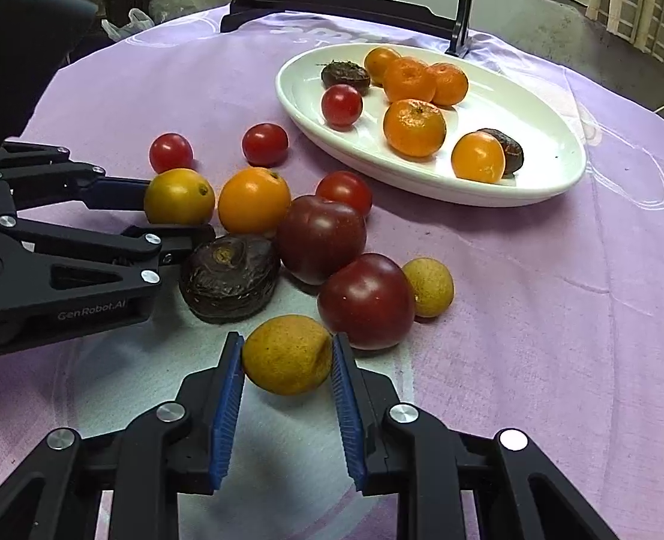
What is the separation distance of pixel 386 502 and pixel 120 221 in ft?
0.668

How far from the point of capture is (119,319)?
110mm

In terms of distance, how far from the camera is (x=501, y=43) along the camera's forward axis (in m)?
0.473

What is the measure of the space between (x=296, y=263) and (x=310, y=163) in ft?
0.345

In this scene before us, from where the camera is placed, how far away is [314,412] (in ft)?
0.455

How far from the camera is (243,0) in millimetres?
462

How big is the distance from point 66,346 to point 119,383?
0.038 metres

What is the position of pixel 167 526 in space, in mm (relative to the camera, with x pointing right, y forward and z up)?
(-25, 46, -43)

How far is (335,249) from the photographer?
0.514 ft

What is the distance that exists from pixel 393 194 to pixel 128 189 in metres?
0.155

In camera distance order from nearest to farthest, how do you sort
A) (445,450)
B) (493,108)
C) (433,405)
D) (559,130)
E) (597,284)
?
(445,450), (433,405), (597,284), (559,130), (493,108)

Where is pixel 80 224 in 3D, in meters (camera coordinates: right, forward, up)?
(-0.156, 0.191, 0.027)

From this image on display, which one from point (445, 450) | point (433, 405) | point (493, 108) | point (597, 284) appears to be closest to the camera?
point (445, 450)

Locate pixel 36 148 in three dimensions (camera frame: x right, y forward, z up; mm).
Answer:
(-151, 138, 62)

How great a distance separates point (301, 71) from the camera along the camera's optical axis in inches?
11.25

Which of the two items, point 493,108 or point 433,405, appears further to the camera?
point 493,108

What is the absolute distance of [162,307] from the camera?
16.1 cm

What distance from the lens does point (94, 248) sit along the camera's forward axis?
11.4 centimetres

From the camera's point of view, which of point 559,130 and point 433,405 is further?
point 559,130

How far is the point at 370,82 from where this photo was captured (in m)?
0.318

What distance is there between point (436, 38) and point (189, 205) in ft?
1.549

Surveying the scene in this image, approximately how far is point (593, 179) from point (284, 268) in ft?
0.905

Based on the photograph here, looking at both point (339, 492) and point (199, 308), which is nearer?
point (339, 492)
